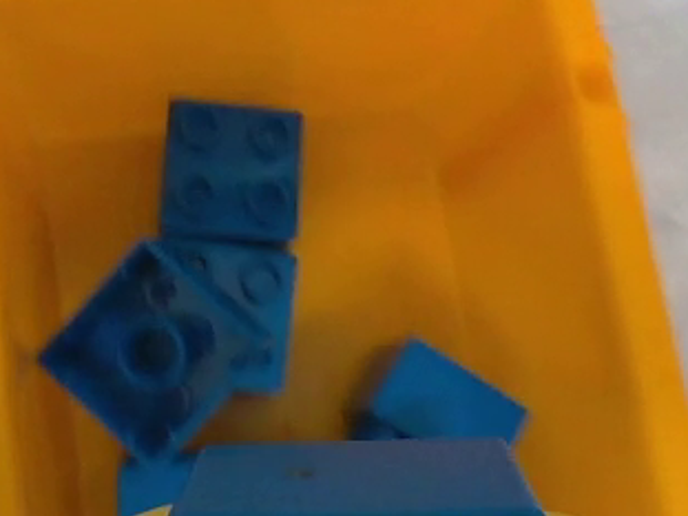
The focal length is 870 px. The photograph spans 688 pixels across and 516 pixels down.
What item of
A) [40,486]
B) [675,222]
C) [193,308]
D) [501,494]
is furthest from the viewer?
[675,222]

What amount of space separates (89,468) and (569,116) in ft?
0.425

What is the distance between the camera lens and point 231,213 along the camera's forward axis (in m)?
0.196

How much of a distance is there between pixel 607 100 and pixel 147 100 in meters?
0.098

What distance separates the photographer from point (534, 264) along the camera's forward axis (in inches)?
7.11

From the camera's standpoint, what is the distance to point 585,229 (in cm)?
15.8

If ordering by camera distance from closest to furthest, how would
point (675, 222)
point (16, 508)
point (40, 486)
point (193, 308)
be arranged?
point (16, 508) < point (40, 486) < point (193, 308) < point (675, 222)

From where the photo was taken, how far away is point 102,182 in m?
0.208

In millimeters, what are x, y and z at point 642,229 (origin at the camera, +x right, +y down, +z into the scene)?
(53, -5, 155)

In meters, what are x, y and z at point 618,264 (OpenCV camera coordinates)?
(0.048, 0.001, 0.153)

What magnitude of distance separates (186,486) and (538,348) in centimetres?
12.0

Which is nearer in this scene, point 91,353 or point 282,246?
point 91,353

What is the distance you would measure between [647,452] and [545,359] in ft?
0.116

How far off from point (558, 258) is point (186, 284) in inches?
2.85

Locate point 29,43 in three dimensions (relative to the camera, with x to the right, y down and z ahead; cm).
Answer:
(-5.6, -3.9, 15.5)

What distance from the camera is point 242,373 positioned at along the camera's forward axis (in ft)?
0.624

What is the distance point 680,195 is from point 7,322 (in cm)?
18.5

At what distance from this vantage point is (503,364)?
0.661 feet

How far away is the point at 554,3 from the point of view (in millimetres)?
159

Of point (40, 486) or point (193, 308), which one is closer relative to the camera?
point (40, 486)

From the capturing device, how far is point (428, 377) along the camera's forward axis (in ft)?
0.610

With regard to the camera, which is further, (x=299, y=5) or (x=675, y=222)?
(x=675, y=222)

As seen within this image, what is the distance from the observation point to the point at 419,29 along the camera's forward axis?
17.6cm
